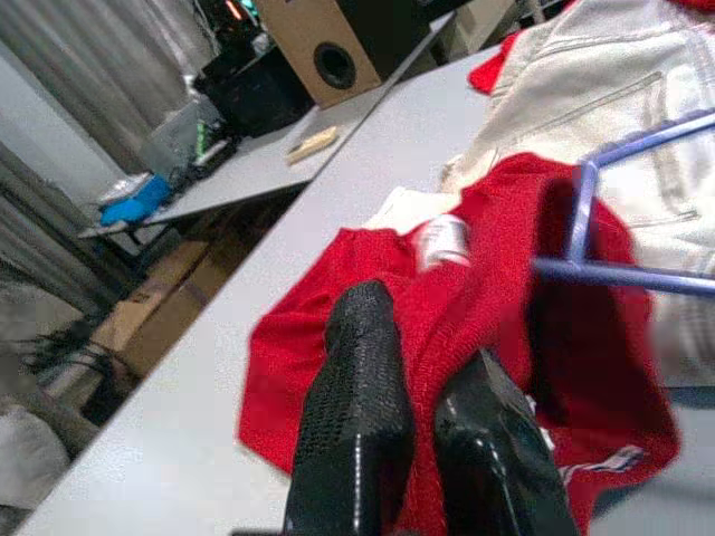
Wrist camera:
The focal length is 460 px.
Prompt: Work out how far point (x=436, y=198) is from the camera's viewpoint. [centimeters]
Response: 45.6 centimeters.

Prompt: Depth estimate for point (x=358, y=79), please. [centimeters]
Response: 99.1 centimeters.

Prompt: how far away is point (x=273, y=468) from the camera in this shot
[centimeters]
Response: 34.8 centimeters.

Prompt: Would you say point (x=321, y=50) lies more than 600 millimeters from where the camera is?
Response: Yes.

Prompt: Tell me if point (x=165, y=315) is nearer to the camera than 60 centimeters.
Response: No.

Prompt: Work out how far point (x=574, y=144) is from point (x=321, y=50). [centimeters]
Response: 76.8 centimeters.

